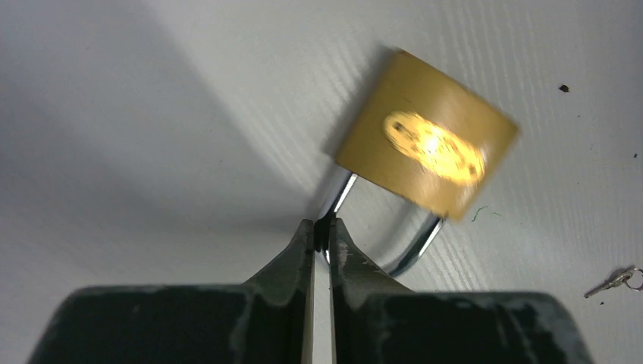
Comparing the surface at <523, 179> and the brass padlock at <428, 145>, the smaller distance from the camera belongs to the brass padlock at <428, 145>.
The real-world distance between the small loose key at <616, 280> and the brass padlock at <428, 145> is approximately 8.0 in.
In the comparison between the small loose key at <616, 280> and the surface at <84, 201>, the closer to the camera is the surface at <84, 201>.
